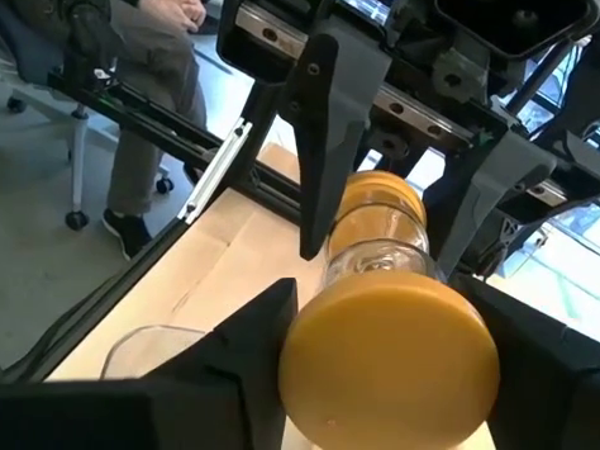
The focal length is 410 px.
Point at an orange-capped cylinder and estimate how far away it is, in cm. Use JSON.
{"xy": [389, 374], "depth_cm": 7.4}
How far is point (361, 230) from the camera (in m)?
0.126
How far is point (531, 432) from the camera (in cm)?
7.0
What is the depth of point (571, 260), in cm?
338.0
